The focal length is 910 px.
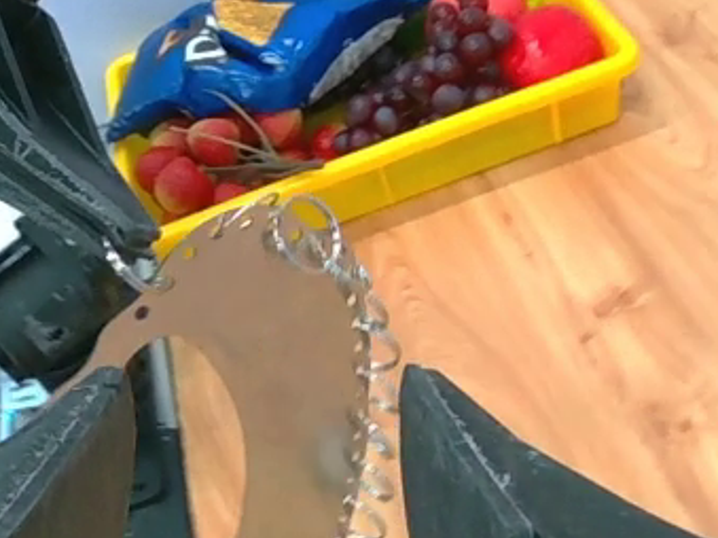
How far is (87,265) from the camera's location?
50.9 cm

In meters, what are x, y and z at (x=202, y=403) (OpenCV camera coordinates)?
(-0.105, 0.089, 0.591)

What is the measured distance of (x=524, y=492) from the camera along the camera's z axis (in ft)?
0.309

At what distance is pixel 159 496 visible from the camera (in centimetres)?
54.7

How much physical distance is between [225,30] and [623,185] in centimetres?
30.3

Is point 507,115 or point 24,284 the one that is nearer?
point 24,284

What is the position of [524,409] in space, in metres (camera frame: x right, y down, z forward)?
(0.093, 0.081, 0.532)

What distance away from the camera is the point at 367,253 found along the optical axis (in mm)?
643

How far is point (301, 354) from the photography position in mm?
239

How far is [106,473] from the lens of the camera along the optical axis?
0.126 meters

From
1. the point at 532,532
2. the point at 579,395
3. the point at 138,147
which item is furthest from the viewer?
the point at 138,147

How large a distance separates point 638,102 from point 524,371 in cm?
24.1

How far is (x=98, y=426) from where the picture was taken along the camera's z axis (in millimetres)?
118

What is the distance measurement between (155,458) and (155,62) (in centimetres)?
30.3

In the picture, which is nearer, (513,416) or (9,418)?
(513,416)

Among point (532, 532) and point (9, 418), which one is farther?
point (9, 418)

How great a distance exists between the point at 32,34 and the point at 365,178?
0.400 m

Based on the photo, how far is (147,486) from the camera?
1.812ft

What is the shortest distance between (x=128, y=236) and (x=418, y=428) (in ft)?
0.376

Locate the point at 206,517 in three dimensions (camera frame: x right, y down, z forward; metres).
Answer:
(-0.092, 0.149, 0.533)

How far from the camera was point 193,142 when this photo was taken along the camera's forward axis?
0.653m

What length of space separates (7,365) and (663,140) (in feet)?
1.493

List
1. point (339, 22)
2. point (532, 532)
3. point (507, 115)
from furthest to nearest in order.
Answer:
point (339, 22)
point (507, 115)
point (532, 532)
